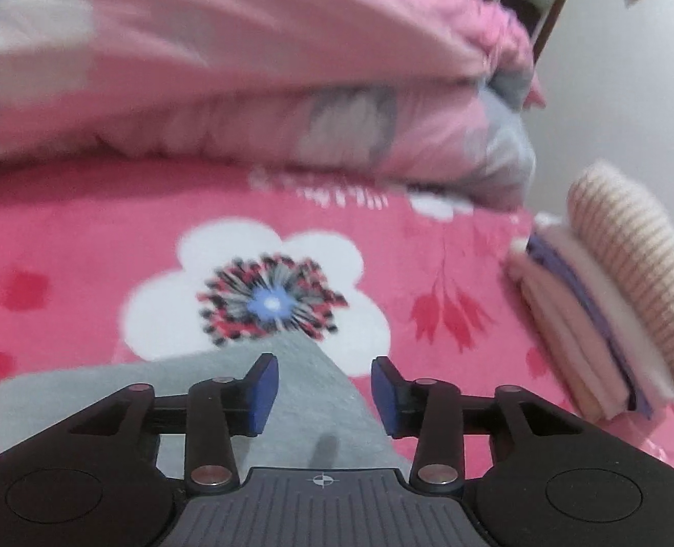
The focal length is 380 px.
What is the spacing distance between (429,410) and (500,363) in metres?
0.354

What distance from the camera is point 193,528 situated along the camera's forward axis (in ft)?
0.151

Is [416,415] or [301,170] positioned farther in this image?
[301,170]

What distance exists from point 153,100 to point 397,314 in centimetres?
34.1

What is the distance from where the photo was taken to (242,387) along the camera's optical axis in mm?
105

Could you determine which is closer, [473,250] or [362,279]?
[362,279]

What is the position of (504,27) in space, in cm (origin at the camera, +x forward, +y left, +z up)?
(63.7, -36.2, 52.3)

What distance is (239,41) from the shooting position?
30.5 centimetres

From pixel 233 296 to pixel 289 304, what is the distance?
0.170 feet

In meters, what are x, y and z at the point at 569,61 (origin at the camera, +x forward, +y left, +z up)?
(1.351, -1.101, 0.990)

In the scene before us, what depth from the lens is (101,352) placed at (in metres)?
0.248

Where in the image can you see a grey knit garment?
[110, 383]

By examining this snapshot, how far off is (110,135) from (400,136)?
1.281ft

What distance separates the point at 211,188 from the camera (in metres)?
0.433

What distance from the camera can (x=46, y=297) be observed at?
25.5cm

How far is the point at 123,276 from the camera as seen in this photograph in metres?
0.305

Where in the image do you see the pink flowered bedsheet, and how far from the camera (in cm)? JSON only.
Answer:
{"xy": [66, 265], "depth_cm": 28.5}

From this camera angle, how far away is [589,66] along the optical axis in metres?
1.254

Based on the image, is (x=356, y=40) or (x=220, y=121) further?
(x=220, y=121)
